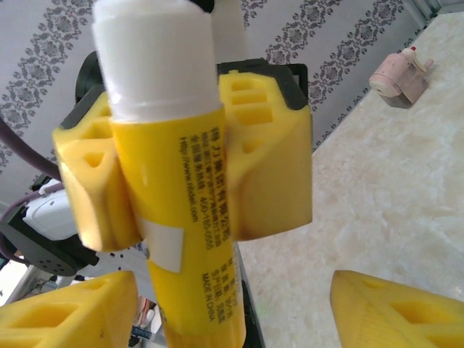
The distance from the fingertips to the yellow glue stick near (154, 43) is 0.074 m.
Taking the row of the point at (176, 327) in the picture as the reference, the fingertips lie above it.
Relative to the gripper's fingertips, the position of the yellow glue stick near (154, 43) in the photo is higher.
